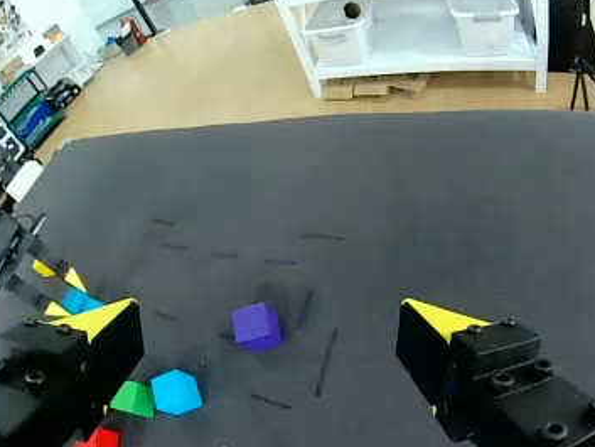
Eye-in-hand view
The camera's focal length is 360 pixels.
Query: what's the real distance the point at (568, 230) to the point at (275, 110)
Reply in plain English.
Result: The estimated distance from the point at (275, 110) to the point at (568, 230) is 1.76m.
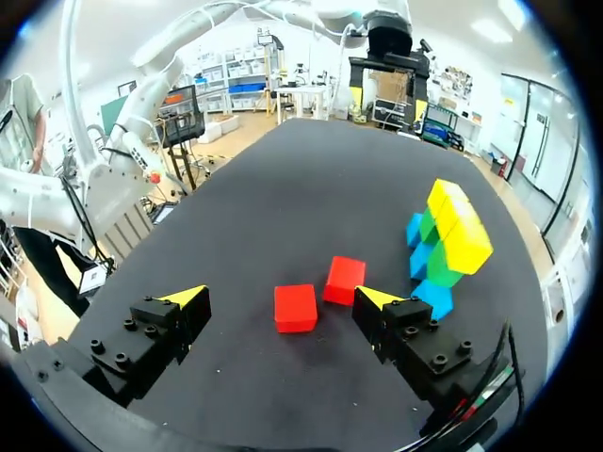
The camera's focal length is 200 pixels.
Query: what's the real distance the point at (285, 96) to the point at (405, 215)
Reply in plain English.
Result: The estimated distance from the point at (405, 215) to the point at (285, 96) is 3.19m.
